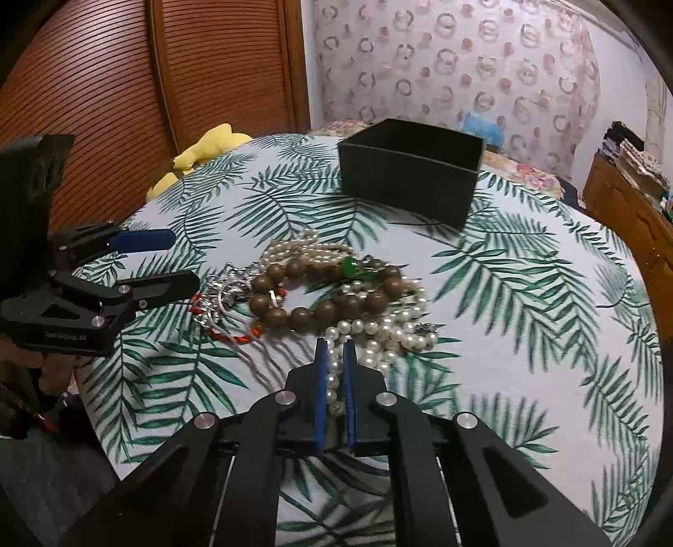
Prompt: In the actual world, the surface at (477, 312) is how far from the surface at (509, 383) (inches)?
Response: Close to 2.1 in.

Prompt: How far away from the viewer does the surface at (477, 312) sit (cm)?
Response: The depth is 15.1 cm.

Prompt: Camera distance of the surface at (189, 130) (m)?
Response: 0.744 m or so.

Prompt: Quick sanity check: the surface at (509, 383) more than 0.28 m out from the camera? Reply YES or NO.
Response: NO

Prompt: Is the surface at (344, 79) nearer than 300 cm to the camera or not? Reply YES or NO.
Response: YES

